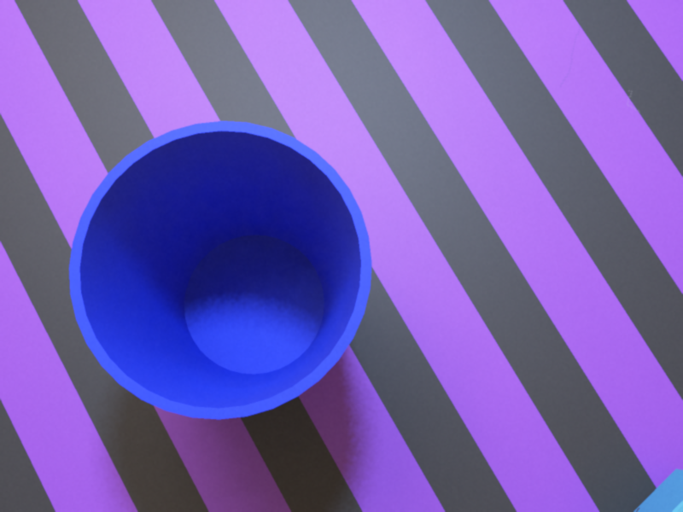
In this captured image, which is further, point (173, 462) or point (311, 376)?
point (173, 462)

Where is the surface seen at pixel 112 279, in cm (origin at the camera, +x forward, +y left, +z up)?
(25.4, 7.1, -0.7)

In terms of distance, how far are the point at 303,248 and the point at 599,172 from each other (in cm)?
12.3

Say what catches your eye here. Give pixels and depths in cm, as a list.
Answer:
- cup (220, 270): 31.9 cm

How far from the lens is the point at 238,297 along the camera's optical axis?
31.7cm

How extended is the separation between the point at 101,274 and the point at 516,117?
7.07 inches

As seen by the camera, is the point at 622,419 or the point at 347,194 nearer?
the point at 347,194

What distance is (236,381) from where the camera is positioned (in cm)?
28.8

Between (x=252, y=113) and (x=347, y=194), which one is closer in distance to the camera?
(x=347, y=194)

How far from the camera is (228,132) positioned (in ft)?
0.791

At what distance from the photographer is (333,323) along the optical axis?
0.884 ft

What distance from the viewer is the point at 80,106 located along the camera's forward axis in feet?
1.104

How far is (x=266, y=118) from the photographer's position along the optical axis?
0.335 metres

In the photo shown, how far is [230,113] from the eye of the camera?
335 millimetres

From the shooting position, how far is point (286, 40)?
1.119ft

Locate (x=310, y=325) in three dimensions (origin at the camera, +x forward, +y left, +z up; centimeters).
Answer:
(31.5, 1.2, -2.7)

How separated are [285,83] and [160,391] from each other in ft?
0.509
